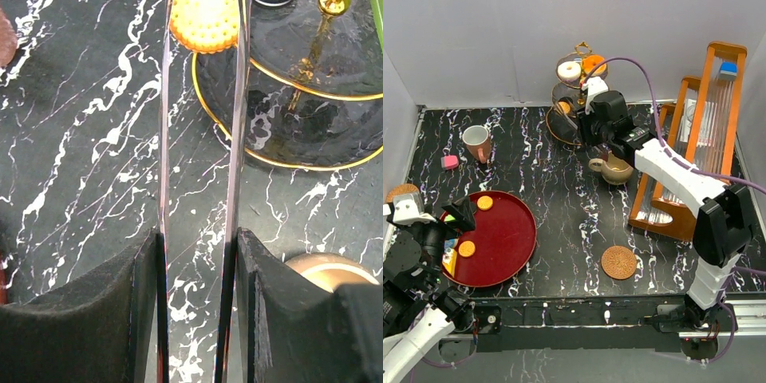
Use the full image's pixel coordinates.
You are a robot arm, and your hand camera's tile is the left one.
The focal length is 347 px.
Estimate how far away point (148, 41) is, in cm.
39.6
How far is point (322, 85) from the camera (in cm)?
23.9
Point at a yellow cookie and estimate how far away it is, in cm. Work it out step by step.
Pixel: (203, 25)
Edges: (169, 26), (238, 26)
Apparent size = 238 − 169 = 69 px
Real size ≈ 3.8 cm
Distance from the camera = focal length × real size ÷ apparent size = 347 × 3.8 ÷ 69 = 19.1 cm
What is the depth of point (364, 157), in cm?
33.8
